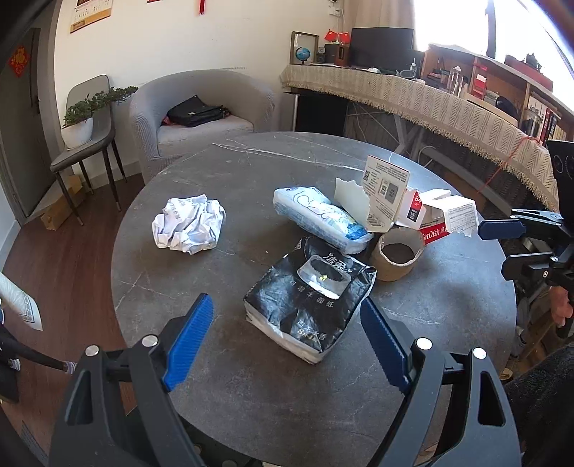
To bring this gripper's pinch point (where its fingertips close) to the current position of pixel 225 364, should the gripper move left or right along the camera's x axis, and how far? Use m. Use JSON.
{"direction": "left", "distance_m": 0.033}

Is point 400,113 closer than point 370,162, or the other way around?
point 370,162

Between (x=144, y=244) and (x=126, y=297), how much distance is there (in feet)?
0.182

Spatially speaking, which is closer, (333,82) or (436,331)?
(436,331)

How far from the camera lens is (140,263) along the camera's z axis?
5.92 inches

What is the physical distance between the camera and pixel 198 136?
87.7cm

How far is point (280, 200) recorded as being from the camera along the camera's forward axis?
166 mm

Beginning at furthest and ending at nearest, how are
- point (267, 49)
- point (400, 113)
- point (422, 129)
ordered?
point (267, 49), point (422, 129), point (400, 113)

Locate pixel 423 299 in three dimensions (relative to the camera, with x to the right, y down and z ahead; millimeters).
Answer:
(108, 48, 143)

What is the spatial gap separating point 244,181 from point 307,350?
202mm

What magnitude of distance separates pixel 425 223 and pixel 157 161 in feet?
3.375

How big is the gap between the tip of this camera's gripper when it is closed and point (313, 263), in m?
0.027

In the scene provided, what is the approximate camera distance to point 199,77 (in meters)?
1.046

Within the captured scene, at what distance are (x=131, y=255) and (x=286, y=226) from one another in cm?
14.0

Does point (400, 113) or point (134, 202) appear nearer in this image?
point (134, 202)

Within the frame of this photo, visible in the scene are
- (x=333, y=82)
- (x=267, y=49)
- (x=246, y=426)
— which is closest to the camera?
(x=246, y=426)

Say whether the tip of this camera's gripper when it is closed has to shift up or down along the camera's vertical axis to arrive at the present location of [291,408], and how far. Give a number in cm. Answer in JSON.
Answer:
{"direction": "down", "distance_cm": 5.4}

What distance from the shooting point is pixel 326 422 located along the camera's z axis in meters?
0.084

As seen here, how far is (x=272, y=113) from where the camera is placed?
3.223 feet

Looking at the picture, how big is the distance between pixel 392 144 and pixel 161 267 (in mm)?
1566

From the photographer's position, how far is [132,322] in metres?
0.114

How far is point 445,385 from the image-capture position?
9.2 cm

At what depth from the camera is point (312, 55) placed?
50.19 inches

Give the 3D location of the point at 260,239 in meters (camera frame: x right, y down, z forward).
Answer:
(-0.020, 0.001, 0.181)

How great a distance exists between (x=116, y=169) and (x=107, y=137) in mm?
517

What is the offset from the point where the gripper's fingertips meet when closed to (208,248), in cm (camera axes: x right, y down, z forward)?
(-5.9, -2.7, 3.2)

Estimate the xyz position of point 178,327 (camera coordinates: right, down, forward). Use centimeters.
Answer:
(-4.5, 3.8, 8.0)
